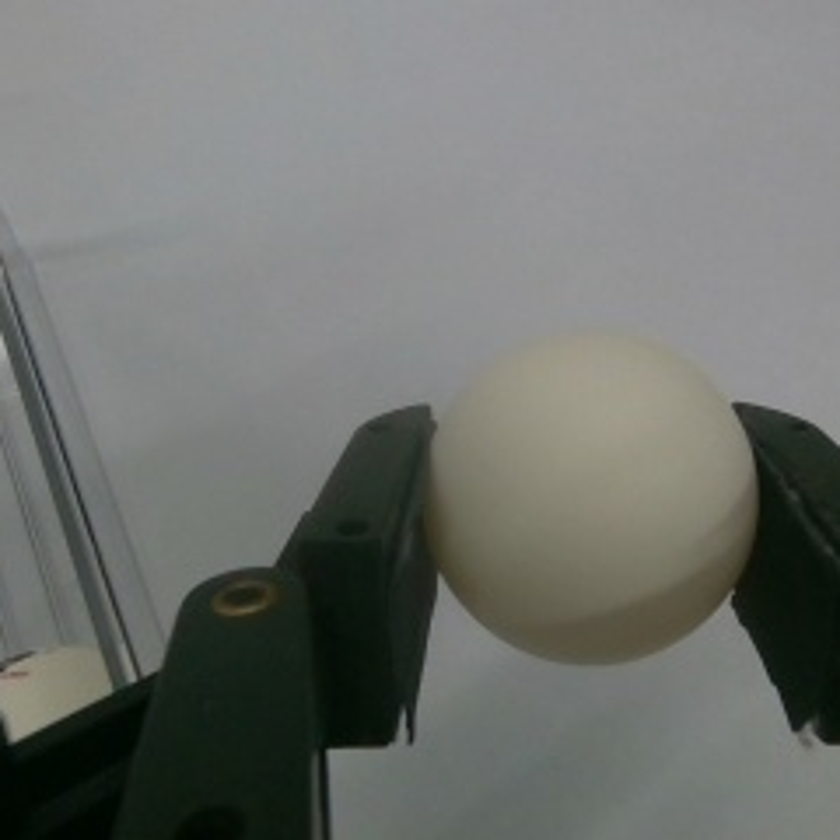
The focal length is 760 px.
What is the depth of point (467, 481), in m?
0.076
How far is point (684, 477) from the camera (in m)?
0.072
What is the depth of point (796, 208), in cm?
27.9
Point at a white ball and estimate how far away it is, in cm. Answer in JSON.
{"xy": [593, 502], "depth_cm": 7.1}
